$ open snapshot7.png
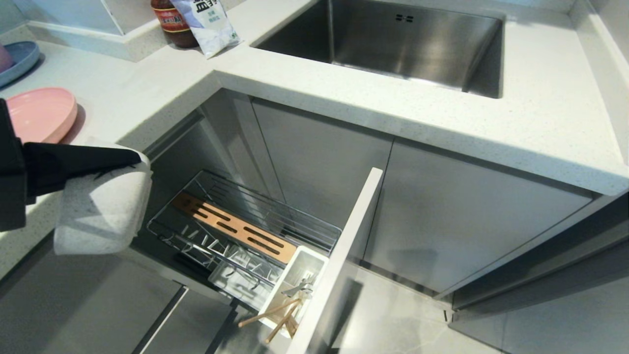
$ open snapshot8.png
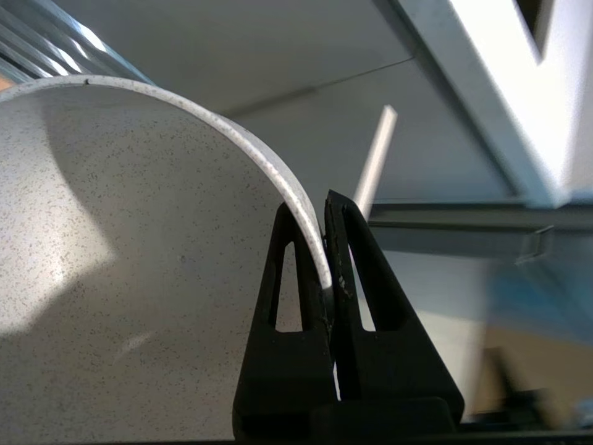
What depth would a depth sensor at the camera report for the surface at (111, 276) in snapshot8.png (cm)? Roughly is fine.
about 17cm

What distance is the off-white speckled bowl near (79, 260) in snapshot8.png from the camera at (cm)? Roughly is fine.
about 17cm

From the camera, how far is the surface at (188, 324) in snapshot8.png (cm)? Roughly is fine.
about 18cm

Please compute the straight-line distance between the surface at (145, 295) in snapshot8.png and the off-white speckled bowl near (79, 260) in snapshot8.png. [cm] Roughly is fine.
about 3cm

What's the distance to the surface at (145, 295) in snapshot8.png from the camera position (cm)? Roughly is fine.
about 18cm

